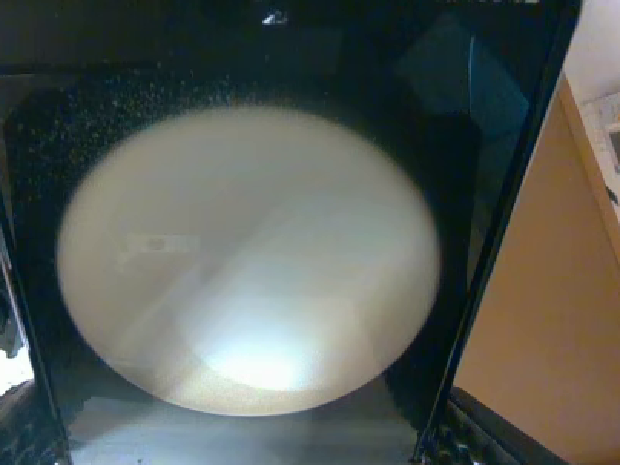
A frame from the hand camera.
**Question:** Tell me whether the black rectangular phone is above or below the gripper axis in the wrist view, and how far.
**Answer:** 5.8 centimeters up

